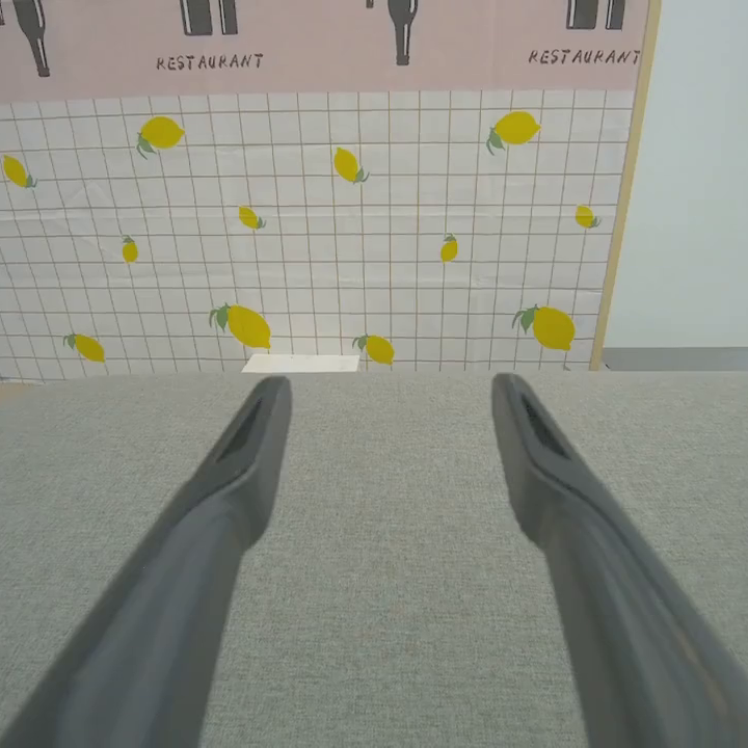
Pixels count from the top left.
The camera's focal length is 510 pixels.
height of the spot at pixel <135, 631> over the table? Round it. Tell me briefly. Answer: Measured up from the table, the spot at pixel <135, 631> is at 17 cm.
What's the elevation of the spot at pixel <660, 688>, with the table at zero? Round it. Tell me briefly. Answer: The spot at pixel <660, 688> is 16 cm above the table.
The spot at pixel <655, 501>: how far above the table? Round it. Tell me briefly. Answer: The spot at pixel <655, 501> is 0 cm above the table.
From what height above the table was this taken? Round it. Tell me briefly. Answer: The camera is 22 cm above the table.
